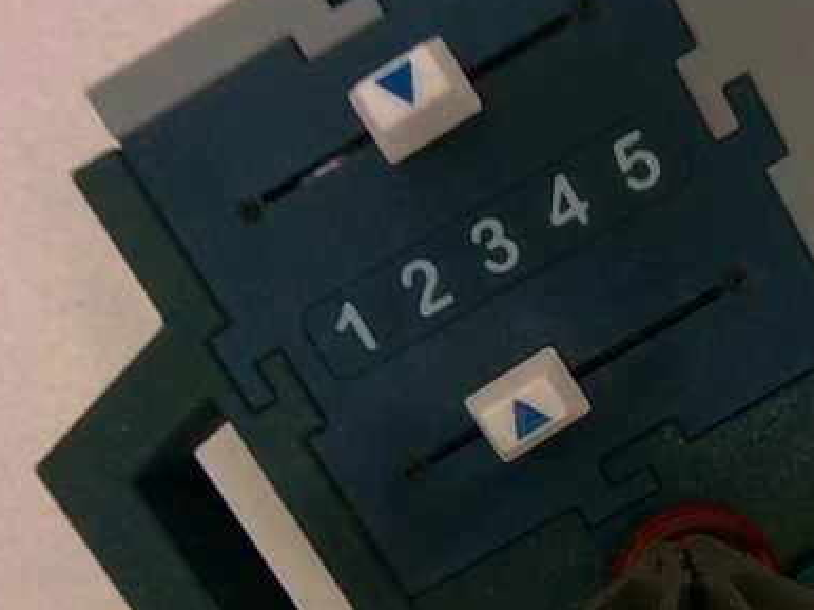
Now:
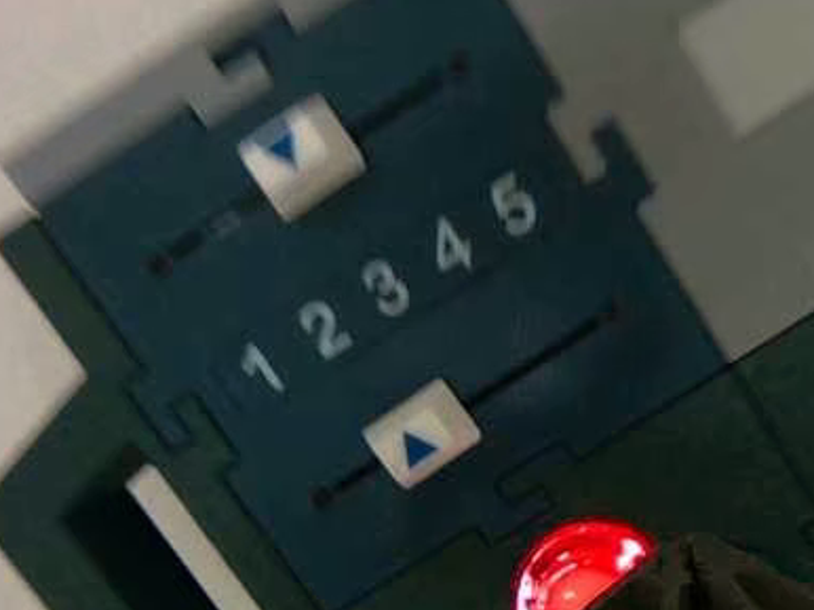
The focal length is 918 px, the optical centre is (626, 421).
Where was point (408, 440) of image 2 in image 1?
[518, 407]
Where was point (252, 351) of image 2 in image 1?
[346, 307]
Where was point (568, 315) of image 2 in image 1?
[688, 282]
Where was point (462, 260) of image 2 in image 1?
[578, 218]
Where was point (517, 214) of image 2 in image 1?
[640, 171]
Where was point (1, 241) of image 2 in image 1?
[77, 172]
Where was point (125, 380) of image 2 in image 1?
[207, 333]
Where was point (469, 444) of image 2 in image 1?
[577, 416]
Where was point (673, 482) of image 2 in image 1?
[790, 467]
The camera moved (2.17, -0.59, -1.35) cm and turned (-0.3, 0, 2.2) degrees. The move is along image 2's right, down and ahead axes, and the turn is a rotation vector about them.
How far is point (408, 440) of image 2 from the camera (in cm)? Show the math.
Same point in image 1: (518, 407)
Lens distortion: small
With the camera's turn undone = (518, 407) rotated by (0.3, 0, -2.2) degrees = (517, 406)
Disparity in x = 517 - 408 = 109 px
Pixels from centre = 517 - 626 = -109 px
Depth = (focal length · move right - pixels from centre · move ahead) / disparity = (918 · 2.17 - (-109) · (-1.35)) / 109 = (1992.06 - 147.15) / 109 = 1844.91 / 109 = 16.9 cm
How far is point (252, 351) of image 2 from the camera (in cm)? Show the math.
Same point in image 1: (346, 307)
Lens distortion: small
With the camera's turn undone = (346, 307) rotated by (0.3, 0, -2.2) degrees = (342, 313)
Disparity in x = 342 - 252 = 90 px
Pixels from centre = 342 - 626 = -284 px
Depth = (focal length · move right - pixels from centre · move ahead) / disparity = (918 · 2.17 - (-284) · (-1.35)) / 90 = (1992.06 - 383.4) / 90 = 1608.66 / 90 = 17.9 cm
